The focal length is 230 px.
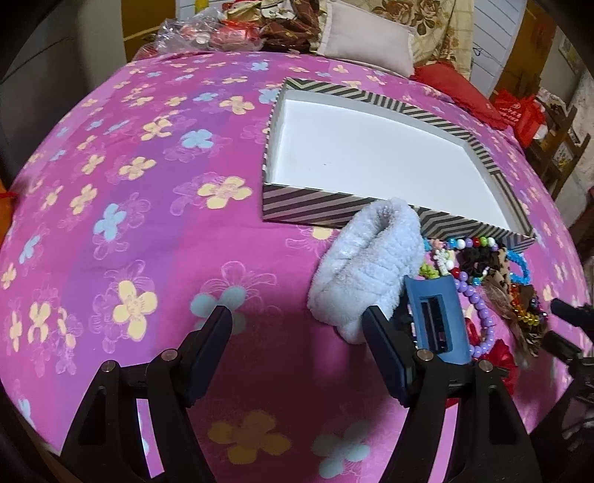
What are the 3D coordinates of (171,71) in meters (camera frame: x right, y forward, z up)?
(-0.291, 0.345, 0.410)

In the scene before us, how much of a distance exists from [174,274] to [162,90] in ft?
1.28

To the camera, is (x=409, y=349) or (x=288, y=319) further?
(x=288, y=319)

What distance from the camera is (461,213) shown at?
207 millimetres

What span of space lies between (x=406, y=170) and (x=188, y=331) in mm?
256

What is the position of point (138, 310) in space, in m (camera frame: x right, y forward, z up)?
(-0.105, 0.120, -0.040)

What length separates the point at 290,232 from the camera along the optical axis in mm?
165

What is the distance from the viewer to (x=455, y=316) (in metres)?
0.12

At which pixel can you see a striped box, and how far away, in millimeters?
(304, 208), 152 millimeters

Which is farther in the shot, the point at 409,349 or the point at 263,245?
the point at 263,245

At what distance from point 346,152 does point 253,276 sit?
0.16 meters

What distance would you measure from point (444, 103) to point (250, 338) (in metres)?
0.76

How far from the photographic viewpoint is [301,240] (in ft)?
0.53

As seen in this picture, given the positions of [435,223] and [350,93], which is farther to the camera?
[350,93]

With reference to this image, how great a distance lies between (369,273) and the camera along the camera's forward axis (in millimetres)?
112

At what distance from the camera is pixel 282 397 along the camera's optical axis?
0.11 m

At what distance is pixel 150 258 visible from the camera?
14.0 cm

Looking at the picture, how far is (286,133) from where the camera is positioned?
225 mm
